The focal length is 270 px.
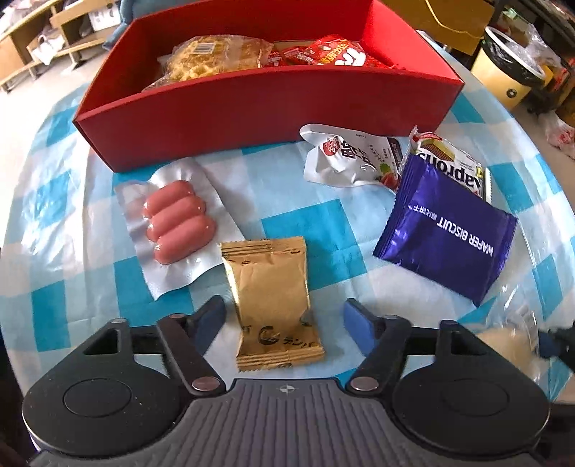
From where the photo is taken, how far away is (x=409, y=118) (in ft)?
0.60

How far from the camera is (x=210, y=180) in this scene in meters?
0.18

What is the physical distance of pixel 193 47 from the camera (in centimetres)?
17.7

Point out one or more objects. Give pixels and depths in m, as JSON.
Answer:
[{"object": "gold snack packet", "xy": [273, 305], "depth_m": 0.149}, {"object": "waffle bag", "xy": [216, 54], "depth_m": 0.171}, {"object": "sausage pack", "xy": [178, 219], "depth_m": 0.159}, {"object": "red box", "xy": [252, 119], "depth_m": 0.167}, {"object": "white pouch", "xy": [345, 158], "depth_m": 0.170}]

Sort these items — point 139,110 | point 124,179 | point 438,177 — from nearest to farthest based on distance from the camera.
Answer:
point 139,110, point 438,177, point 124,179

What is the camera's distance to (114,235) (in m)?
0.17

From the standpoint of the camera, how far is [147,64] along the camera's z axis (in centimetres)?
21.7

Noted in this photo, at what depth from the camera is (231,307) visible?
0.516 feet

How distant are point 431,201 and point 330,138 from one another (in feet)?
0.27

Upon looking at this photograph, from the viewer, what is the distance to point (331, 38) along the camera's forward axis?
0.22 m

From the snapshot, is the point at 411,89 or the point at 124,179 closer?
the point at 411,89

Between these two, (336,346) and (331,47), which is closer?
(336,346)

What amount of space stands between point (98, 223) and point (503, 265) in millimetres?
311

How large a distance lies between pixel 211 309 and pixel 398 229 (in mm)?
124

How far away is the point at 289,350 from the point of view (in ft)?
0.47

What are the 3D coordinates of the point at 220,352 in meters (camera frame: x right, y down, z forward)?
(-0.040, 0.066, 0.149)

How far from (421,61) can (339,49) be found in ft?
0.27

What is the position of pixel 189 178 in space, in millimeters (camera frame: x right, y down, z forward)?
(-69, -45, 177)
